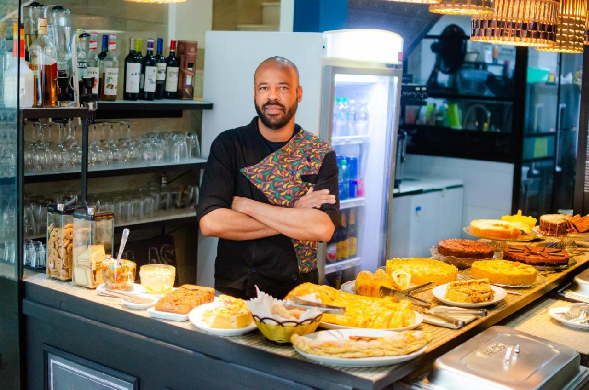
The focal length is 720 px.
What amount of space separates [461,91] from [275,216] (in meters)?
4.81

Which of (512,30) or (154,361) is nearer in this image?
(154,361)

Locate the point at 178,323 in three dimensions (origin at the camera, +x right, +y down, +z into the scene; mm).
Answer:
(-380, 422, 2359)

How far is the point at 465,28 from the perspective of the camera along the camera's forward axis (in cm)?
735

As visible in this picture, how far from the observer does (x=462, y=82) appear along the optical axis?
739 cm

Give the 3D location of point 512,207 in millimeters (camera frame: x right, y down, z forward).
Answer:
(2137, 124, 7031)

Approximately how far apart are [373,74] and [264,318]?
292 cm

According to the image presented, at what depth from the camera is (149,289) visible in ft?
8.57

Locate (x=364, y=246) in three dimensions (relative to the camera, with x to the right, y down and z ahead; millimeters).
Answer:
(518, 381, 5336)

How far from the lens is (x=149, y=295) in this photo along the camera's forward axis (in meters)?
2.59

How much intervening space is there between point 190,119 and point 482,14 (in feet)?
9.79

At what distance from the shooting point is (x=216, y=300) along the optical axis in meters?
2.60

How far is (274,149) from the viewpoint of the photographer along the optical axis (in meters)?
3.29

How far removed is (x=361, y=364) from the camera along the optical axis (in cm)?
202

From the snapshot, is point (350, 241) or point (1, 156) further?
point (350, 241)

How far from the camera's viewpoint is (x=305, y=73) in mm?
4512

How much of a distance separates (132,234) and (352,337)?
3.15 meters

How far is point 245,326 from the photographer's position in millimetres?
2270

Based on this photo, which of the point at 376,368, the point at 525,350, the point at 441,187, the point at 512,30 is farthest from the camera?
the point at 441,187

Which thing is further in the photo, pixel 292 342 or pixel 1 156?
pixel 1 156

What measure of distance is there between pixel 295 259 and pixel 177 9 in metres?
2.64

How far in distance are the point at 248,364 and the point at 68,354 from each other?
0.88 meters

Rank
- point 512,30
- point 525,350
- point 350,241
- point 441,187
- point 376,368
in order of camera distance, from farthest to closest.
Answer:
1. point 441,187
2. point 350,241
3. point 512,30
4. point 525,350
5. point 376,368
